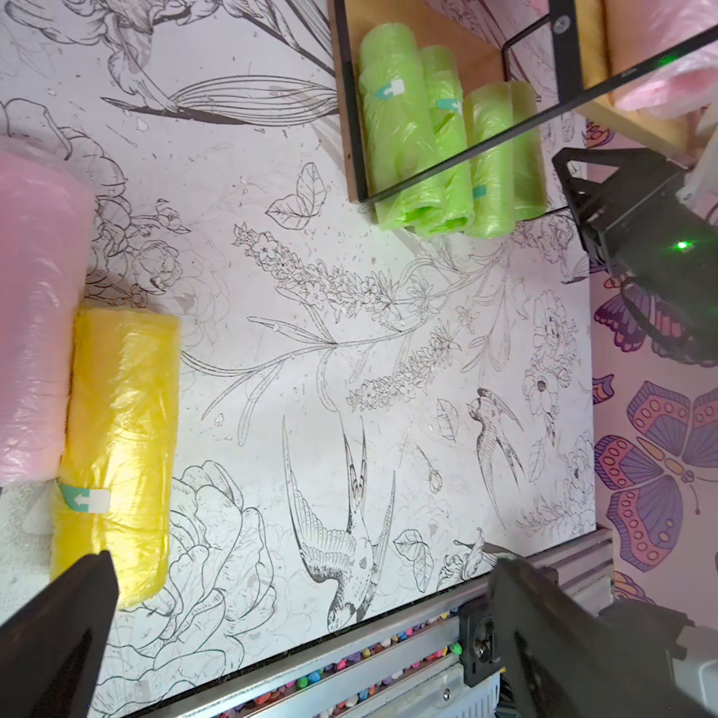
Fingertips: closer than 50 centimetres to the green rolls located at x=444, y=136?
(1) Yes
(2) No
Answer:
(1) Yes
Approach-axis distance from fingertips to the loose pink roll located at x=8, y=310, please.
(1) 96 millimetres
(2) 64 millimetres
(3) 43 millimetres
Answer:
(1) 96 millimetres
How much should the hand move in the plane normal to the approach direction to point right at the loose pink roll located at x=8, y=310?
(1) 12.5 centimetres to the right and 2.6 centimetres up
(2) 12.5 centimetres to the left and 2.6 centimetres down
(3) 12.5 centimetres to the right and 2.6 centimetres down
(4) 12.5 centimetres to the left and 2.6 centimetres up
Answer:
(4) 12.5 centimetres to the left and 2.6 centimetres up
